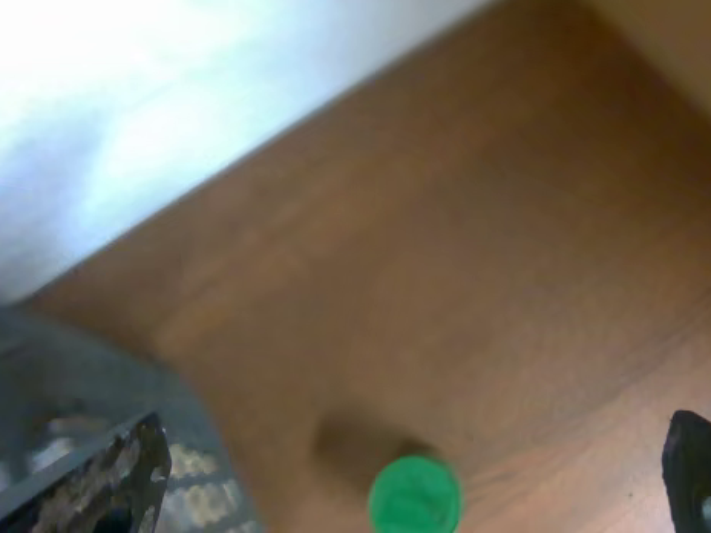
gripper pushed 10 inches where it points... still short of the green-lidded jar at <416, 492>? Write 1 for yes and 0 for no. 0
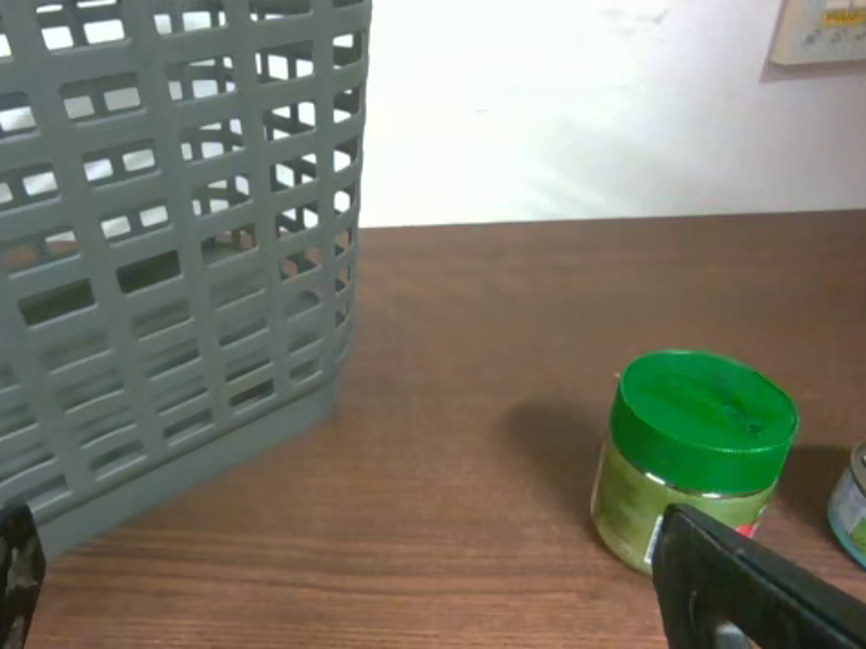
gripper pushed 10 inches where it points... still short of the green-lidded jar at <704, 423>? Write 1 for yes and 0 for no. 0
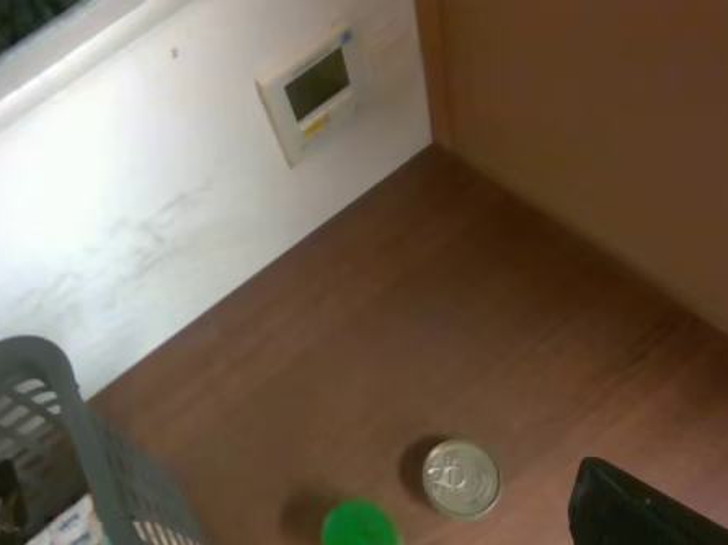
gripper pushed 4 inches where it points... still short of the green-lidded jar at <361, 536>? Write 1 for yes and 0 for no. 1
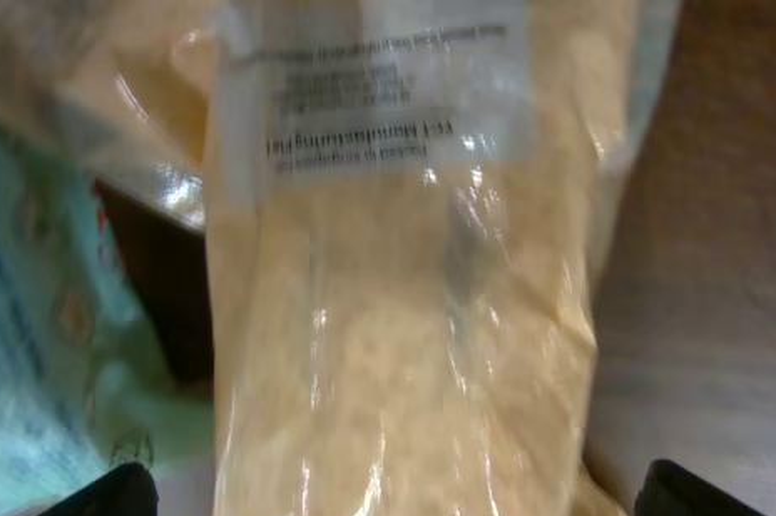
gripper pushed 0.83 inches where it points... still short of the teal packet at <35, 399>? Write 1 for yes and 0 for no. 1
